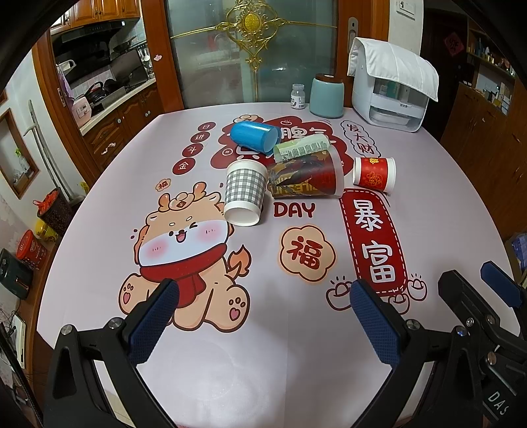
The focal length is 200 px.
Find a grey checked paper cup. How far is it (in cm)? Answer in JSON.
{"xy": [244, 192], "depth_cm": 28.4}
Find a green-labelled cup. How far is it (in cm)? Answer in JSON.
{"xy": [301, 148], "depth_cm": 35.3}
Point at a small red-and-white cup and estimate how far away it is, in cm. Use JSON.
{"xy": [374, 173], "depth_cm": 31.9}
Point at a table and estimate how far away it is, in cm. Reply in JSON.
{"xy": [296, 362], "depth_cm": 19.6}
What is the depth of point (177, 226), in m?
0.326
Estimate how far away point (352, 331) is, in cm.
21.2
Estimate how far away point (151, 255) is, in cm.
29.2
